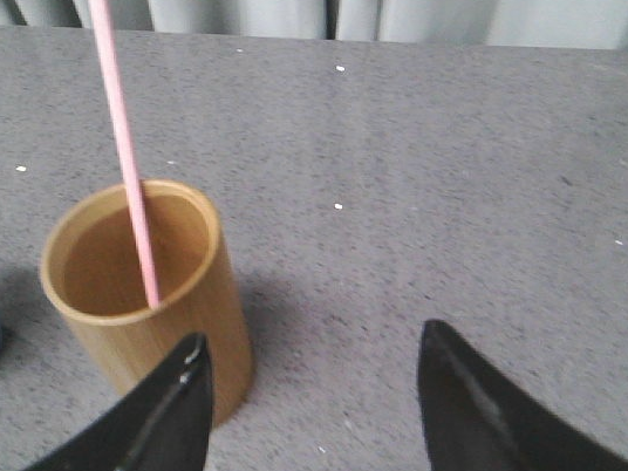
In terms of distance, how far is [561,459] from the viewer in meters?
0.069

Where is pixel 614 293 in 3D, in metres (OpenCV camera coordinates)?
(0.199, 0.038, 0.389)

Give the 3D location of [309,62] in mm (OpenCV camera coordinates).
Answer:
(-4, -172, 567)

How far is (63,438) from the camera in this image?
33.7cm

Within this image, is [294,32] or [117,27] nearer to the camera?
[294,32]

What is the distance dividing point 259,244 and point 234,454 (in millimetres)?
150

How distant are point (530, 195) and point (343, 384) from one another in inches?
8.43

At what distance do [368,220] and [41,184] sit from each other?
267mm

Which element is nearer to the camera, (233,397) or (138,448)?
(138,448)

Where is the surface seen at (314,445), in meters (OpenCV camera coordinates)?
(0.000, 0.118, 0.330)

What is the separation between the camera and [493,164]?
0.469 metres

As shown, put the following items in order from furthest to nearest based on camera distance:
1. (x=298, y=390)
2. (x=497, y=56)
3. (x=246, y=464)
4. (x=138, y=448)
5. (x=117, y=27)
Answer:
(x=117, y=27) > (x=497, y=56) > (x=298, y=390) > (x=246, y=464) > (x=138, y=448)

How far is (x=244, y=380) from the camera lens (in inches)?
13.23

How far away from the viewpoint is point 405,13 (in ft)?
1.852

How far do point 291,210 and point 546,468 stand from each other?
383 millimetres

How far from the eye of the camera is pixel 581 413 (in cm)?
33.8

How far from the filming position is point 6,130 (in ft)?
1.691

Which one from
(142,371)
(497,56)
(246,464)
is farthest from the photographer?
(497,56)

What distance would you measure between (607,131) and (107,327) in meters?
0.435

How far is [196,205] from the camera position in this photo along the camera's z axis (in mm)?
281

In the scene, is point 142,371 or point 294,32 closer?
point 142,371

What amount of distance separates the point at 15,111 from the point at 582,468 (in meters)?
0.575

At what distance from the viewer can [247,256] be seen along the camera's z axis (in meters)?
0.417
